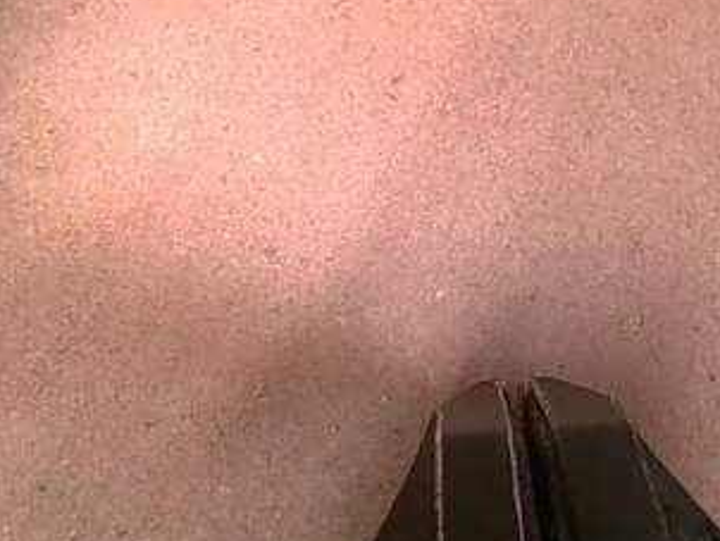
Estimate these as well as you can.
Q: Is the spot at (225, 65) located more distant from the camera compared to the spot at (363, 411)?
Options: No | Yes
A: Yes
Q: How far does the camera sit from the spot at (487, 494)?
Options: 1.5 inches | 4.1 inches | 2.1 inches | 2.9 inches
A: 2.9 inches
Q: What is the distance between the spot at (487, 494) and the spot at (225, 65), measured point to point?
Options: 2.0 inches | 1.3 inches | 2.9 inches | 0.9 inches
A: 2.9 inches
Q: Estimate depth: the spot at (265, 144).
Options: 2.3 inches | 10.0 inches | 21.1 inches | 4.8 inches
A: 4.8 inches
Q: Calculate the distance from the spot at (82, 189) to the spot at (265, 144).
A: 0.9 inches
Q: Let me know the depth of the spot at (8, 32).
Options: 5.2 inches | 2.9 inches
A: 5.2 inches
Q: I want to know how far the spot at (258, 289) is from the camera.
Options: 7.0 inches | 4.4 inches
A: 4.4 inches
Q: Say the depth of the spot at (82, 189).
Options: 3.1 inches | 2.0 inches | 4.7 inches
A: 4.7 inches
